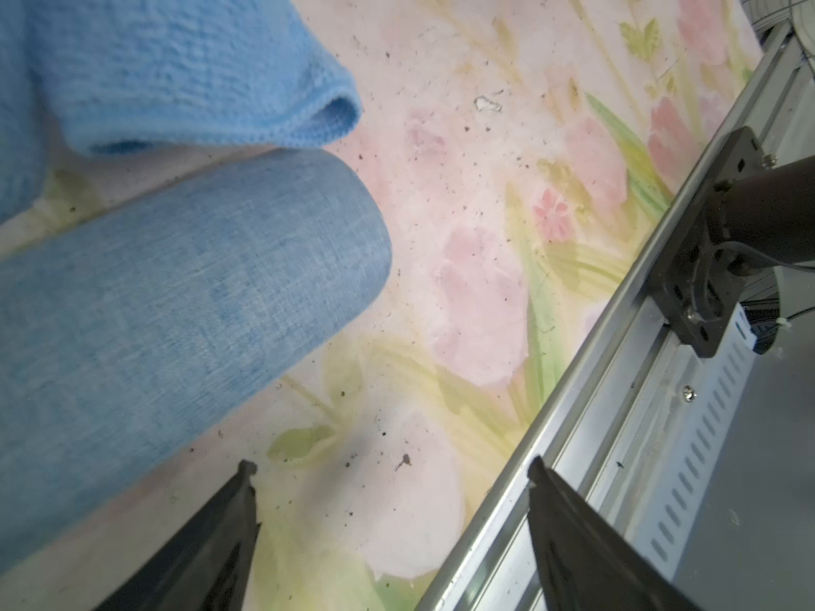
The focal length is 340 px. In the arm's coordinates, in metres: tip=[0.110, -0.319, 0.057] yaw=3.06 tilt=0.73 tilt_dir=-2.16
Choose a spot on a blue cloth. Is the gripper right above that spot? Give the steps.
Blue cloth: pixel (86, 355)
Going straight down, the gripper lands at: (347, 448)
Offset right in the image ≈ -0.077 m
Offset up in the image ≈ 0.036 m
Image right, in the arm's axes = (cos(yaw), sin(yaw)) = (cos(3.06), sin(3.06)) = (-0.997, 0.082)
Image up, in the arm's axes = (-sin(yaw), cos(yaw)) = (-0.082, -0.997)
Move = offset right * image right + offset up * image up = -0.077 * (-0.997, 0.082) + 0.036 * (-0.082, -0.997) = (0.074, -0.042) m
New position = tip + move = (0.110, -0.319) + (0.074, -0.042) = (0.184, -0.361) m
Distance to move = sqrt(0.074^2 + (-0.042)^2) = 0.085 m
Lined up (within 0.02 m)? 0.085 >= 0.02, so no
